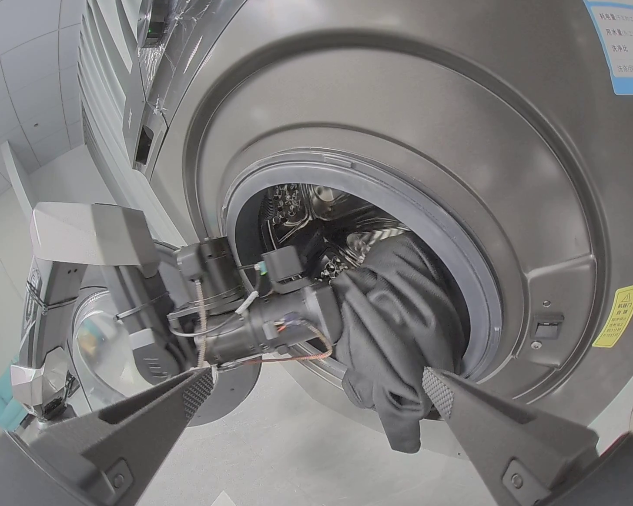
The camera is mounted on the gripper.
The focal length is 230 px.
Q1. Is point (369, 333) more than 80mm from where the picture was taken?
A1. Yes

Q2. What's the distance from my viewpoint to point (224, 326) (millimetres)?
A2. 201

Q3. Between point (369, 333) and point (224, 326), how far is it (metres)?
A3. 0.134

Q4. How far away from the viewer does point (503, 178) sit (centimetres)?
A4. 8.7

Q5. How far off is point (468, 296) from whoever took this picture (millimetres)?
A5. 131

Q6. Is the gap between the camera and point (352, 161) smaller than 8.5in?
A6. Yes

